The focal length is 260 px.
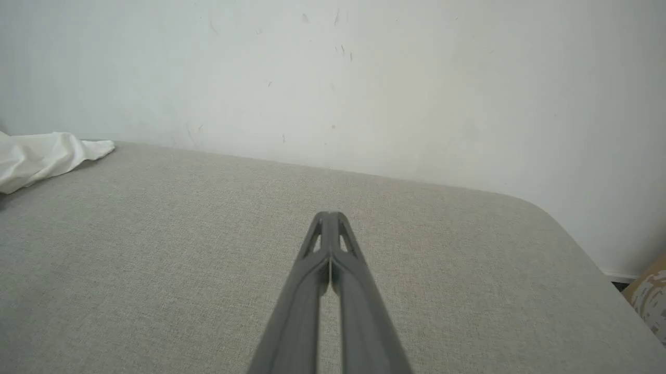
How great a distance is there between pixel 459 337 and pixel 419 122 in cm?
43.5

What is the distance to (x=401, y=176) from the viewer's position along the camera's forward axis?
0.639m

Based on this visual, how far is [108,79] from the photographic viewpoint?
634 mm

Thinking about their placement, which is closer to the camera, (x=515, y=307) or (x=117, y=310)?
(x=117, y=310)

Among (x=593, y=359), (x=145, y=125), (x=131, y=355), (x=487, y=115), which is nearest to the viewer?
(x=131, y=355)

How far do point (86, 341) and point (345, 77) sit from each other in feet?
1.789

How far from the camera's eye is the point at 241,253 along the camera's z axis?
29.3cm

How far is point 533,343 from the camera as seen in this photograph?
0.240 meters

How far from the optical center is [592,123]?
49.9 centimetres

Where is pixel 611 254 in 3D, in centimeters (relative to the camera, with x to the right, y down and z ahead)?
(77.6, 19.0, 66.5)

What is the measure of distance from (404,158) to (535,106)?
278 millimetres

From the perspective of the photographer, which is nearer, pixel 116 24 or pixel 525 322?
pixel 525 322

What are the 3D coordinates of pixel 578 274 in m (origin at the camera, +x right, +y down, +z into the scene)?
(0.332, 0.118, 0.328)

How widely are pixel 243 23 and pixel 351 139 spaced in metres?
0.331

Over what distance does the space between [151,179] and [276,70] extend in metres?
0.328

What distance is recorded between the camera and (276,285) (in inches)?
10.34

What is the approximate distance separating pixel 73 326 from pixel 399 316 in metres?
0.301

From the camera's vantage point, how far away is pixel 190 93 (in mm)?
619

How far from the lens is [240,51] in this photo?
21.43 inches

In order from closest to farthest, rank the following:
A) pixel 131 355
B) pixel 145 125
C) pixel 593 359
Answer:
pixel 131 355
pixel 593 359
pixel 145 125

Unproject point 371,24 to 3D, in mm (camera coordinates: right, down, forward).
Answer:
(77, -305, 476)

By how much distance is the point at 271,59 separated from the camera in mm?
541

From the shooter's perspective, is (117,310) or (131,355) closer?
(131,355)
